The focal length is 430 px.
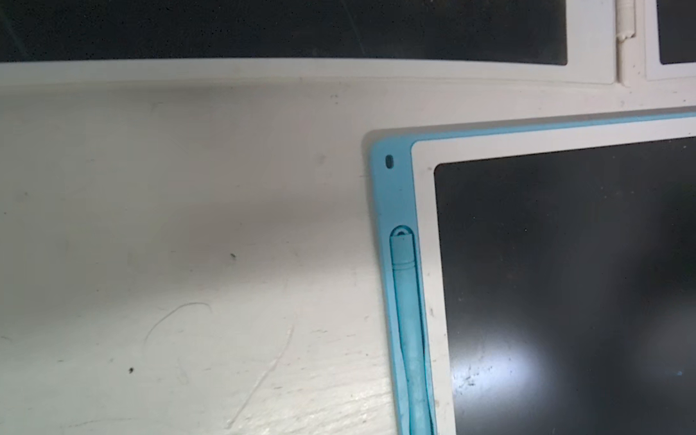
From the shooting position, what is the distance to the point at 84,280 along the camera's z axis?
15.8 cm

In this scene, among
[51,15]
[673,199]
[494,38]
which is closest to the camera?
[51,15]

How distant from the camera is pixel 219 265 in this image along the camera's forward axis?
0.537 ft

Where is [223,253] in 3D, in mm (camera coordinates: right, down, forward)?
(-42, 12, 164)

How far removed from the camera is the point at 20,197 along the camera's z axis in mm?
154

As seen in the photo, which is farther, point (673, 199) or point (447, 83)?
point (673, 199)

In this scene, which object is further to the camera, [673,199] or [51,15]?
[673,199]

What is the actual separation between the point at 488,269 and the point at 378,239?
51mm

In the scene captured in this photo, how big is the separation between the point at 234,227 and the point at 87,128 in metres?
0.051

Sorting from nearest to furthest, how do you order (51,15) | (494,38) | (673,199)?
(51,15), (494,38), (673,199)

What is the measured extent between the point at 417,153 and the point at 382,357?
0.258 feet

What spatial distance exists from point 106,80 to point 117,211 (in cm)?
3.9

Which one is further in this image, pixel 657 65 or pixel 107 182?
pixel 657 65

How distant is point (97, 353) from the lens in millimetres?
160

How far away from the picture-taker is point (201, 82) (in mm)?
159

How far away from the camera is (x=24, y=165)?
0.154 meters

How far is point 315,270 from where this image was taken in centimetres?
16.9

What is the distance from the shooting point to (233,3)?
15.9 cm

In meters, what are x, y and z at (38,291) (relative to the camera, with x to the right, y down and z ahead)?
(-0.095, 0.022, 0.156)

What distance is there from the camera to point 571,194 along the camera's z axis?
184mm

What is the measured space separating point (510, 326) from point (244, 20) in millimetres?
154

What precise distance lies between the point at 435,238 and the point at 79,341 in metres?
0.126

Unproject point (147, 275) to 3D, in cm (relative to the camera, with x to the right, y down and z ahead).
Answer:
(-6.5, 1.9, 16.0)
